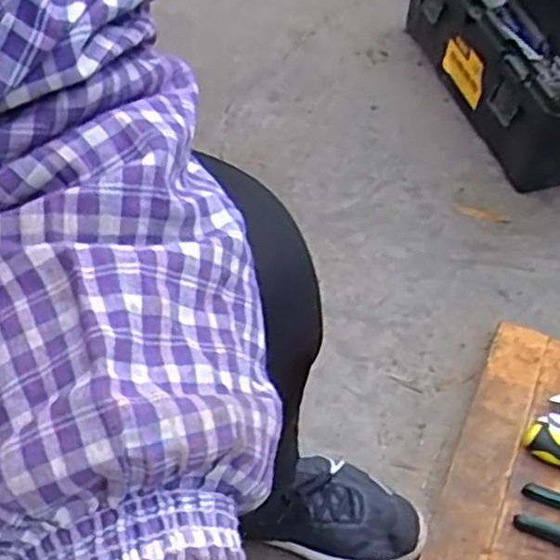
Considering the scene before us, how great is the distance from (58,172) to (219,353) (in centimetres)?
8.0

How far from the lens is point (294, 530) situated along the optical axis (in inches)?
26.98

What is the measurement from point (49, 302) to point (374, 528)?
0.559 m

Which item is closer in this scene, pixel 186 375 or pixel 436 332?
pixel 186 375

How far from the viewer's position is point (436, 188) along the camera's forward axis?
41.82 inches

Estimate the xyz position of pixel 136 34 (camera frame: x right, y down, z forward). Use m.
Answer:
(-0.050, -0.084, 0.263)

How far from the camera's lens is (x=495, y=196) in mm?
1070

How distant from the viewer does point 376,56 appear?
125.3 centimetres

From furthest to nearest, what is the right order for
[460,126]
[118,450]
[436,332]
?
1. [460,126]
2. [436,332]
3. [118,450]

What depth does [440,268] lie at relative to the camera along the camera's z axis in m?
0.981

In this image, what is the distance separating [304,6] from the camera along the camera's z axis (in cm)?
134.8

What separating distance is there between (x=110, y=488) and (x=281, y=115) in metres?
0.992

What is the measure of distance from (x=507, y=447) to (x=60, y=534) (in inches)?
26.23

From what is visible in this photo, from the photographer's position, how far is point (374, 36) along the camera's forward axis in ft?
4.221

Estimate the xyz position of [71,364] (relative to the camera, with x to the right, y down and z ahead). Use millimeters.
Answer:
(-61, 25, 208)

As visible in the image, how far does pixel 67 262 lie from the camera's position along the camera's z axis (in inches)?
8.69

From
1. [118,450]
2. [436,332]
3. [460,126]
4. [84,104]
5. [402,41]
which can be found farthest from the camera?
[402,41]

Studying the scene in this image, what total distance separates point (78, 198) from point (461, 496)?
63.0 cm

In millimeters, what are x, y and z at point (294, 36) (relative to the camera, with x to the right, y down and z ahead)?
(23, -393, 1254)

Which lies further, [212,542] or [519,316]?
[519,316]

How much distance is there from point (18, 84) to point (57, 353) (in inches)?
3.44

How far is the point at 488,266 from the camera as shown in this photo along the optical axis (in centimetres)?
98.6

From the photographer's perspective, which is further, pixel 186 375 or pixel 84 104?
pixel 84 104
